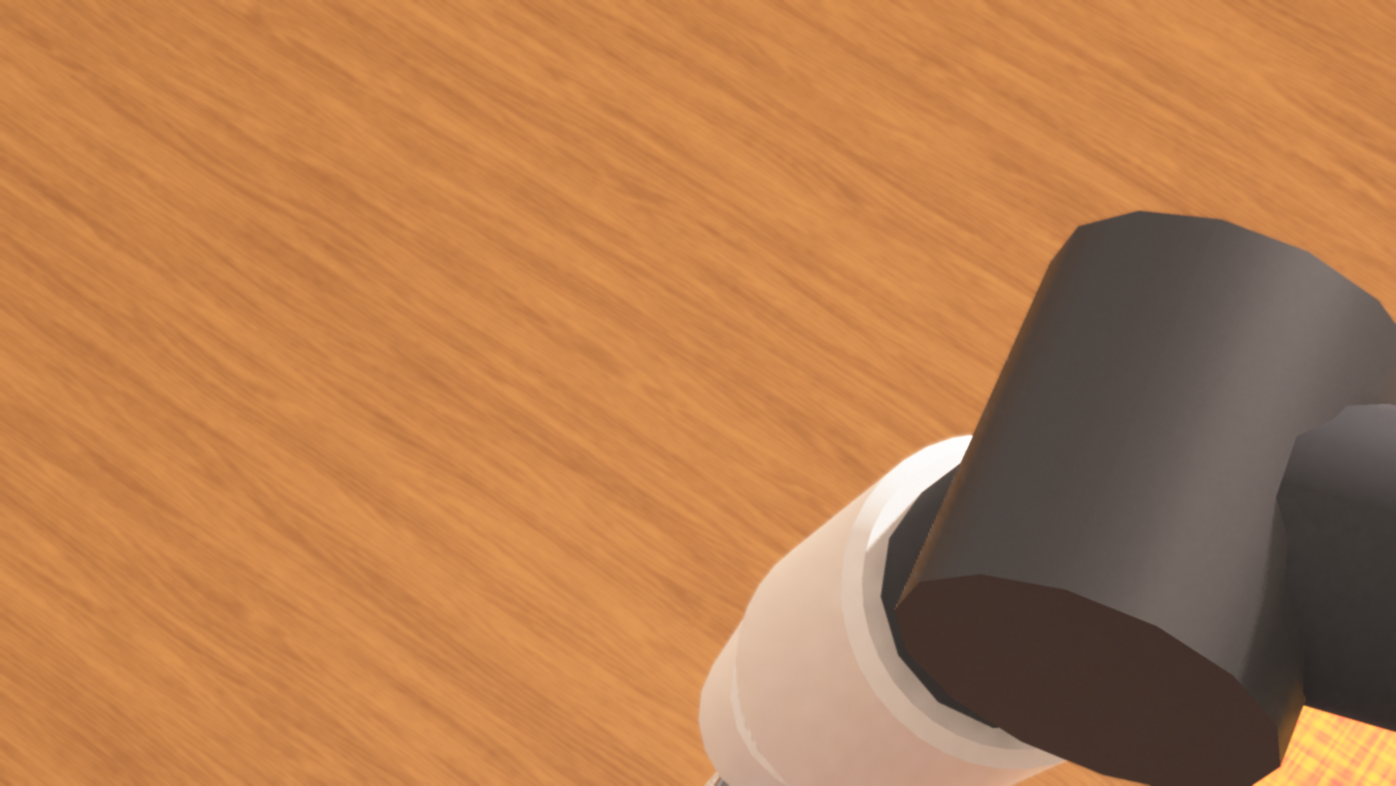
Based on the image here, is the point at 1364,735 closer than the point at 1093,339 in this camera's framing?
No

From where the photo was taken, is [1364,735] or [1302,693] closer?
[1302,693]

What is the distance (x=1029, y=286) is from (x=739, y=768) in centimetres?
138.0

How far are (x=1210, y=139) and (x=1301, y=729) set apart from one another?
4.027 feet

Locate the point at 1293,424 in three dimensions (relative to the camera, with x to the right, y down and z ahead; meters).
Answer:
(0.091, 0.005, 0.473)

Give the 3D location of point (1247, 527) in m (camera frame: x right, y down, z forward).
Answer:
(0.082, 0.020, 0.465)

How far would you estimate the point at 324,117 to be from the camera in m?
2.05

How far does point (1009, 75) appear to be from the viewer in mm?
2068

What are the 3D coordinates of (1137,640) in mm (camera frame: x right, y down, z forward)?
(65, 37, 461)

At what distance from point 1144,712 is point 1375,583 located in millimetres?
42

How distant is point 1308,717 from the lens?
85.9 centimetres

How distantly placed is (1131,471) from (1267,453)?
22mm

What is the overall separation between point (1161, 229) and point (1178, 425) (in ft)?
0.12

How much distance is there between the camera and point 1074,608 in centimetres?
46.1

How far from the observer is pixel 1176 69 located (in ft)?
6.79

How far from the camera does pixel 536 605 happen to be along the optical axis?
6.199 ft

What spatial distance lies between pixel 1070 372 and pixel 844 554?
92mm

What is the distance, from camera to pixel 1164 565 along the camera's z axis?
1.503ft

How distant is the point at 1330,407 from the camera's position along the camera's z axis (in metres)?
0.48

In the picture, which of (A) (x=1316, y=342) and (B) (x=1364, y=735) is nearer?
(A) (x=1316, y=342)

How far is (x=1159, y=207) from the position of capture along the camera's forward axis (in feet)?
6.63
